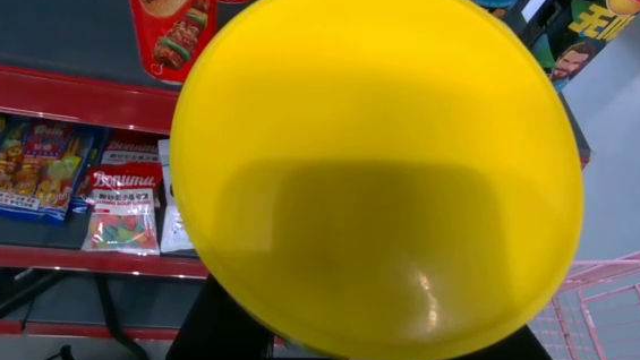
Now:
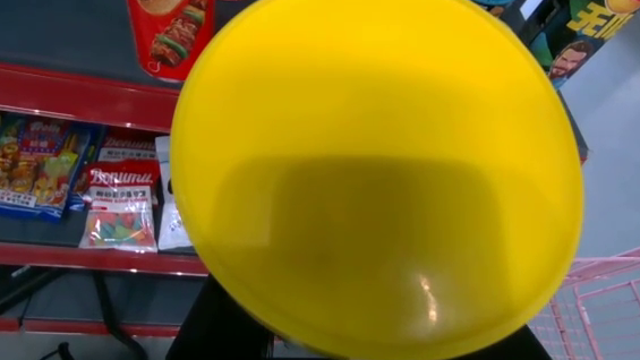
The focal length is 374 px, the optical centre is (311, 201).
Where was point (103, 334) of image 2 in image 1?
[105, 337]
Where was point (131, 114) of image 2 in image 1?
[135, 117]
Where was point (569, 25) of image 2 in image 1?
[570, 27]
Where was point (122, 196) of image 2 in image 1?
[125, 199]
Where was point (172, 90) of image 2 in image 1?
[174, 92]
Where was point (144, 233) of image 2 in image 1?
[146, 236]
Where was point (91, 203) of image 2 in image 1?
[94, 205]
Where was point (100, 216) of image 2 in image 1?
[102, 219]
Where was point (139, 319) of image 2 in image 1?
[141, 322]
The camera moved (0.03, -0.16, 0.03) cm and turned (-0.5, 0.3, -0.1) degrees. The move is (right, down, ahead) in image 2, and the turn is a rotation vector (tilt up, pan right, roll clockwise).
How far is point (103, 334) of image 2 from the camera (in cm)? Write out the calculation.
Match in image 1: (105, 337)
Lens distortion: small
Corrected for the turn = (105, 337) rotated by (0.5, -0.3, 0.1) degrees = (103, 333)
Parallax in y = 333 - 334 = -1 px, too small to triangulate
Depth by eye: about 94.4 cm
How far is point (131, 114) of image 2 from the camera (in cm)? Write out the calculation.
Match in image 1: (135, 117)
Lens distortion: small
Corrected for the turn = (135, 117) rotated by (0.5, -0.3, 0.1) degrees = (132, 113)
Parallax in x = 132 - 131 = 1 px, too small to triangulate
Depth by eye: about 33.2 cm
